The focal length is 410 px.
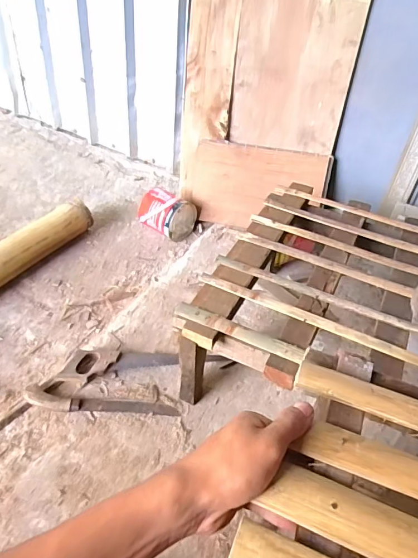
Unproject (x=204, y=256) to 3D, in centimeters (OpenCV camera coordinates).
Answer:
(-1.4, -7.6, 141.1)

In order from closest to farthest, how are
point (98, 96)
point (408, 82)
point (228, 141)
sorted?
point (408, 82) → point (228, 141) → point (98, 96)

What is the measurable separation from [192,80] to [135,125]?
508 millimetres

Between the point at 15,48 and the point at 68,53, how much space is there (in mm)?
404

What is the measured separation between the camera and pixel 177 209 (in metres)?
1.459

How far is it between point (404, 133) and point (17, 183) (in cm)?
156.0

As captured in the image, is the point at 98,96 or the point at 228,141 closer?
the point at 228,141

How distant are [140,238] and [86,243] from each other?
0.661 feet

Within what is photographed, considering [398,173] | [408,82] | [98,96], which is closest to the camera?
[408,82]

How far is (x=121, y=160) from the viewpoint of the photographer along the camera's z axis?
79.01 inches

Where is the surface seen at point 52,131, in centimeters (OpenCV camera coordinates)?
(-83.6, -78.6, 218.4)

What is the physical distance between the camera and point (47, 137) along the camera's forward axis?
215.2cm

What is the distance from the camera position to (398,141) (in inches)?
50.47

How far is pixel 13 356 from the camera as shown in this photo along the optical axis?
112.9 cm

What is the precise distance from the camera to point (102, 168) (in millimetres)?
1951

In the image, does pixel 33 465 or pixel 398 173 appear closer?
pixel 33 465

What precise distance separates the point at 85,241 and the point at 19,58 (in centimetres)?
121.1

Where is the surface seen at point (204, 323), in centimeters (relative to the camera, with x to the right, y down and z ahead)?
(-0.8, 8.6, 78.4)

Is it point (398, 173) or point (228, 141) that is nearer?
point (398, 173)

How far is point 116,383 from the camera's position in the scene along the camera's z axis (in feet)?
3.390

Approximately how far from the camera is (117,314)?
123.3 cm

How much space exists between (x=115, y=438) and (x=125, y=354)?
0.211 metres

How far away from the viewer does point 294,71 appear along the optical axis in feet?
4.294
